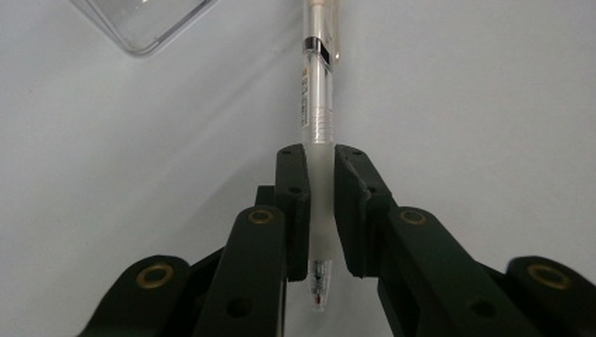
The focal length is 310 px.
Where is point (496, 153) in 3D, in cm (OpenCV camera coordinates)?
(8.8, -0.7, 13.5)

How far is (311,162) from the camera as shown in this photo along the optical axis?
10.0cm

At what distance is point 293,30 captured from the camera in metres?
0.141

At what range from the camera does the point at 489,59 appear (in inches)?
5.70

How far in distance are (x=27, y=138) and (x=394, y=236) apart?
14.5 cm

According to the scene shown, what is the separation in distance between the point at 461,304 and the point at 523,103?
0.131 m

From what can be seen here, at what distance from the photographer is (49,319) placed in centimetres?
11.0

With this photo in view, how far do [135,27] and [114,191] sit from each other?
0.073 m

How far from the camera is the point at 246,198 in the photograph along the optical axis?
0.124 meters

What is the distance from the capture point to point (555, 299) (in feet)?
0.176

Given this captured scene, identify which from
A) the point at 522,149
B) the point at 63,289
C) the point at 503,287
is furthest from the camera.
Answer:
the point at 522,149

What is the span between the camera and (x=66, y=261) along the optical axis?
4.51 inches

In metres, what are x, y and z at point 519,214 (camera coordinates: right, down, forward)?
(0.095, 0.019, 0.130)

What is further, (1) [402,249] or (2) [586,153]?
(2) [586,153]

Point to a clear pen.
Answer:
[316,106]

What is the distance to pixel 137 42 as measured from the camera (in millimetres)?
132

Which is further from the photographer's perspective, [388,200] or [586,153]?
[586,153]

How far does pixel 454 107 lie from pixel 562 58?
6.4cm
